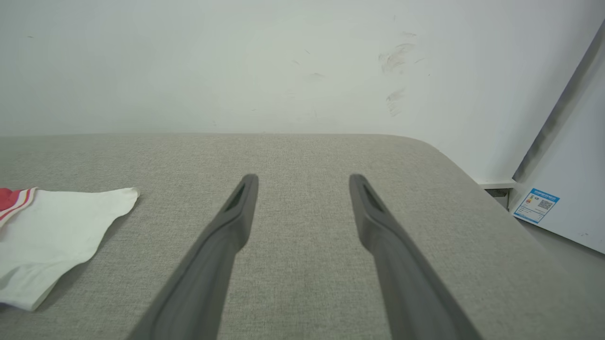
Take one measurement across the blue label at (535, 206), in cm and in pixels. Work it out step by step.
Actual size ≈ 8.0 cm
Edge pixels: (525, 197), (545, 214)
Apparent size = √((545 − 525)² + (214 − 197)²) = 26 px
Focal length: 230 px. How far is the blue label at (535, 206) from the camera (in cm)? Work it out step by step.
Depth = focal length × actual size / apparent size = 230 × 8.0 / 26 = 70.8 cm
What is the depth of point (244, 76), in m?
0.55
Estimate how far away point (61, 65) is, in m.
0.51
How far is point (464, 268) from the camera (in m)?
0.21
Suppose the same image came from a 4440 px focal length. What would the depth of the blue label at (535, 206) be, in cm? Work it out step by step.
Depth = focal length × actual size / apparent size = 4440 × 8.0 / 26 = 1366.2 cm
